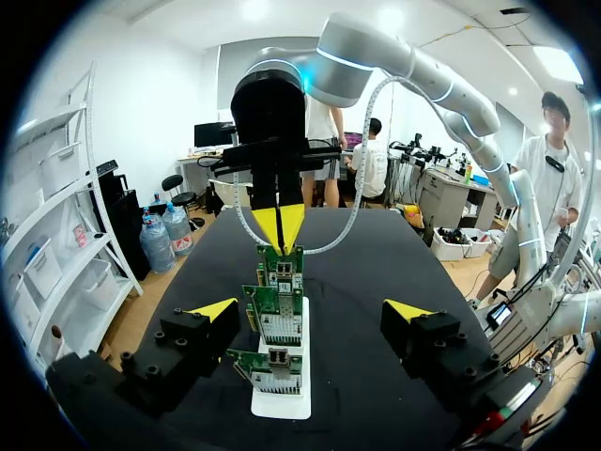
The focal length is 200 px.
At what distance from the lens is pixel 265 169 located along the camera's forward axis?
19.4 cm

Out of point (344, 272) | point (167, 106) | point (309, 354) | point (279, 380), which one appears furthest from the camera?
point (167, 106)

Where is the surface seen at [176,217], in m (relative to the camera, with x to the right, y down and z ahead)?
(-1.179, -0.109, 1.458)

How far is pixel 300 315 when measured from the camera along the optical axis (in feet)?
0.701

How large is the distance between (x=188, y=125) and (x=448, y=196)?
3.485 metres

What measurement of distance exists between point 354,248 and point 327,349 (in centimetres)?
29.8

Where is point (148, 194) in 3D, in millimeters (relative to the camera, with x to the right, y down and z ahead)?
(-1846, -411, 1689)

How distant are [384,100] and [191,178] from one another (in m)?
3.202

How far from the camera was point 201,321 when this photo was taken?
0.064 meters

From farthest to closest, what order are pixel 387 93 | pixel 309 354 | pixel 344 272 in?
pixel 387 93 > pixel 344 272 > pixel 309 354

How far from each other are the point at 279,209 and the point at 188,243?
6.042ft

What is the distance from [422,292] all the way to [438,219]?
5.584ft

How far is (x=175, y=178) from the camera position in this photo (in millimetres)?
1837

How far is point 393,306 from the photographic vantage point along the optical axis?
9.0 cm

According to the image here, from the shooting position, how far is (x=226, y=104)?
2497mm

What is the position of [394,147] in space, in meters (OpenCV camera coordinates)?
(1.062, -1.021, 2.155)

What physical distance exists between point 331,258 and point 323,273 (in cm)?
6.0

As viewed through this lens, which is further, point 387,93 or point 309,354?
point 387,93

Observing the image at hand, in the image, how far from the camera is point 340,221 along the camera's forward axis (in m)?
0.649

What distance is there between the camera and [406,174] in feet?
7.627

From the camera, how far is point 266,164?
0.194m

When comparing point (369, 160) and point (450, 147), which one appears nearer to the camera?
point (369, 160)

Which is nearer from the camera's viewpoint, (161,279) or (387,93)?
(161,279)
